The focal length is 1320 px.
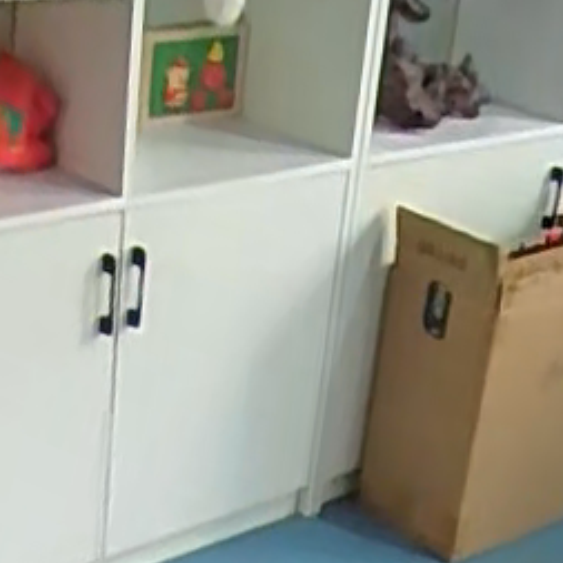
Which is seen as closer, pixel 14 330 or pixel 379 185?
pixel 14 330

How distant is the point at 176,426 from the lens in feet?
6.093

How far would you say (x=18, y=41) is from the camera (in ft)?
5.534

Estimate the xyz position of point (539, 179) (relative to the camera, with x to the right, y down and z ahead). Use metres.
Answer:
(0.431, -0.171, 2.259)

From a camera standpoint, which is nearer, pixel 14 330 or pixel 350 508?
pixel 14 330

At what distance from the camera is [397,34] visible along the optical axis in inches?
82.12

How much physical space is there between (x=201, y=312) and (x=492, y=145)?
591 mm

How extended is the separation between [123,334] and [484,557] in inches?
31.08

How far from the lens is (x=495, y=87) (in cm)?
217.8

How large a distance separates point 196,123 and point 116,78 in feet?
1.359

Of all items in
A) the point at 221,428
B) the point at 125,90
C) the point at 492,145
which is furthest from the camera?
the point at 492,145

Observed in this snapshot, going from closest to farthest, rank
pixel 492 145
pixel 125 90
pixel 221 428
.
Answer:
pixel 125 90 → pixel 221 428 → pixel 492 145

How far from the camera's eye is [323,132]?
192.6 centimetres

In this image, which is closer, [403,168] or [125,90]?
[125,90]

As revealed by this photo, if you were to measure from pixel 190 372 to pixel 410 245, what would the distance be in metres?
0.392

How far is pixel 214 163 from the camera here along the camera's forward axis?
2012 millimetres

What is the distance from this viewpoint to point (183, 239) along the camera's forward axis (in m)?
1.758

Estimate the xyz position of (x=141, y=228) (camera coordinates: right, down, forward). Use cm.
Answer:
(-18.3, -7.0, 172.2)

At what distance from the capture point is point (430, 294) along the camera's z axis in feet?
6.565

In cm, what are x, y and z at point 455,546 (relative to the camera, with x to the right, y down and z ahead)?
(28.3, 43.3, 217.1)

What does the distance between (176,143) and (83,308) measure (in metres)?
0.410

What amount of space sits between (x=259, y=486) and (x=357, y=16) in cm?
69.4

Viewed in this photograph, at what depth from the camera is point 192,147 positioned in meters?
2.039
